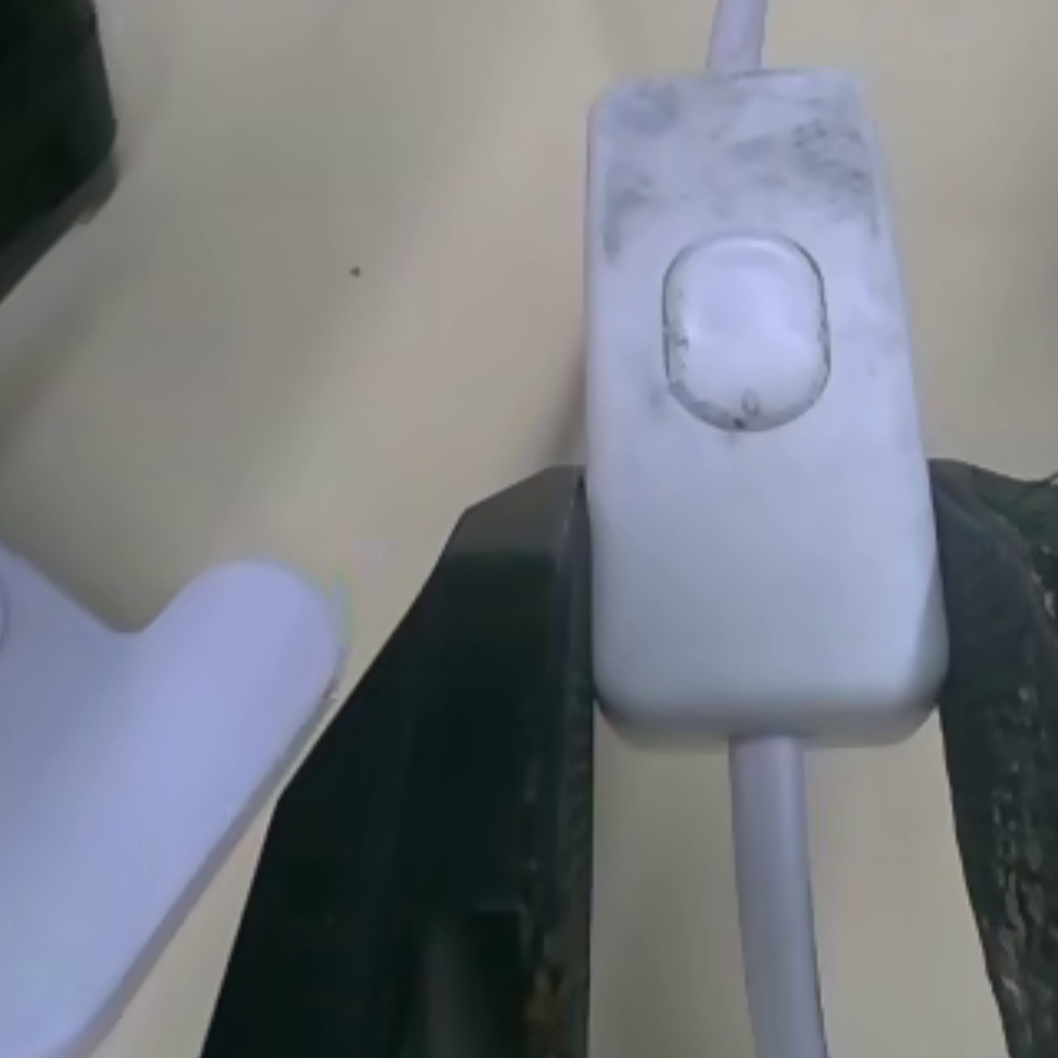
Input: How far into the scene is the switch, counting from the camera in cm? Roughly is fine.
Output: 9 centimeters.
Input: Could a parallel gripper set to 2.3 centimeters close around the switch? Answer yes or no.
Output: Yes.
